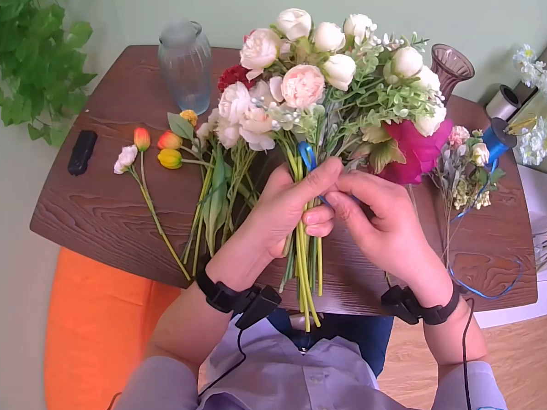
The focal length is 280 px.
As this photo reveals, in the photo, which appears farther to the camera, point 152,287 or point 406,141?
point 152,287

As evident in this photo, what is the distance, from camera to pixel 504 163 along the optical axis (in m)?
0.56

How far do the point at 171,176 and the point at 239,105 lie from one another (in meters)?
0.33

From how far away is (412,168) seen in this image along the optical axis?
0.29 meters

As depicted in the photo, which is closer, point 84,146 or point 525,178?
point 84,146

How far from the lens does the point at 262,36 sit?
0.608ft

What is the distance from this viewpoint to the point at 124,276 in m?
0.74

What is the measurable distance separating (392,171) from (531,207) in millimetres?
873

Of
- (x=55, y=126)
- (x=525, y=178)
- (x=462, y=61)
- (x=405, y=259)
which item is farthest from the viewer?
(x=525, y=178)

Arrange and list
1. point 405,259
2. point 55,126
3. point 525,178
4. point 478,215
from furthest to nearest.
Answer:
point 525,178 → point 55,126 → point 478,215 → point 405,259

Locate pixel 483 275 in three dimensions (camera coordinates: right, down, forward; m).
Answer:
(0.424, 0.161, 0.450)

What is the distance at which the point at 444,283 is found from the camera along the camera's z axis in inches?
10.49

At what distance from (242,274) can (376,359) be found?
1.429 feet

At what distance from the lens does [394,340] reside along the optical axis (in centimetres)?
108.7

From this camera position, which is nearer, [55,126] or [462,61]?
[462,61]

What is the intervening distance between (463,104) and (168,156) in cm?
82.6

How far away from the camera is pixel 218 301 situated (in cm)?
32.0

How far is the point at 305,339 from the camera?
52.7cm

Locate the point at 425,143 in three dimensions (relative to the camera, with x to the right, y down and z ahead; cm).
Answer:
(15.8, -6.3, 25.8)

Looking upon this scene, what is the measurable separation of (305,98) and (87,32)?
674mm

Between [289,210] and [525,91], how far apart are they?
0.89 m

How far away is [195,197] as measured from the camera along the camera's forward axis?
48.9cm

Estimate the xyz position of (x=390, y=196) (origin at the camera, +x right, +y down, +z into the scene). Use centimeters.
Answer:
(11.0, -0.6, 24.9)
